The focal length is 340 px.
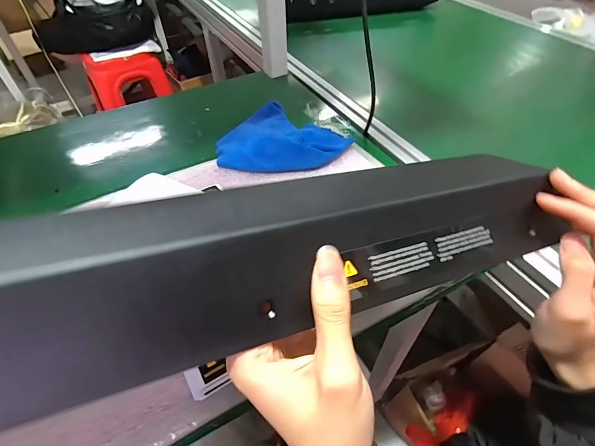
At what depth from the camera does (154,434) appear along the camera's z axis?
11.37 inches

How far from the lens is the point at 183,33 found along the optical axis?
8.187 ft

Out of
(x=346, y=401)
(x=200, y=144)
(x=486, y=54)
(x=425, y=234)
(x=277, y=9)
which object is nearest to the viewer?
(x=346, y=401)

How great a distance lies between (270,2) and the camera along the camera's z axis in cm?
63.0

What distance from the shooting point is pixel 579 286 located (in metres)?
0.219

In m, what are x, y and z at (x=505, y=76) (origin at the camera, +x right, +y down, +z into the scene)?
(0.488, -0.345, 0.812)

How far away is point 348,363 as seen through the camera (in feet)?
0.483

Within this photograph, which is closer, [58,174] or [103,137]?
[58,174]

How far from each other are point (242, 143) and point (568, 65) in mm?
707

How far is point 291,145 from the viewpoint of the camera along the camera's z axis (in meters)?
0.502

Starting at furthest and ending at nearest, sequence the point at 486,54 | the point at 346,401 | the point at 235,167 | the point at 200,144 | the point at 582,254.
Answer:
the point at 486,54
the point at 200,144
the point at 235,167
the point at 582,254
the point at 346,401

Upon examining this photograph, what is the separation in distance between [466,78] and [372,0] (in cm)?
43.9

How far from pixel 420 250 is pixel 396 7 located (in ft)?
3.698

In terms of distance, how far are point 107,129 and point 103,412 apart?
1.586 feet

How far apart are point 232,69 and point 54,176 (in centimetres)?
143.8

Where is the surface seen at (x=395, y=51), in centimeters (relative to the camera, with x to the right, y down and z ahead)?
(26.4, -46.3, 93.0)

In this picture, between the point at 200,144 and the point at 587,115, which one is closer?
the point at 200,144

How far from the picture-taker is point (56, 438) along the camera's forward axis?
0.915ft

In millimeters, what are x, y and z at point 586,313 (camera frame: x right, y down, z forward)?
(183, 58, 219)

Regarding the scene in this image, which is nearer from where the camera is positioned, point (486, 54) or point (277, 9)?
point (277, 9)

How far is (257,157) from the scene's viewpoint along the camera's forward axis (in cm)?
51.0

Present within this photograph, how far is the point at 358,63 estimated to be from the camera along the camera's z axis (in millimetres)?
916

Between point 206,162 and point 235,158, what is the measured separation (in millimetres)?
49
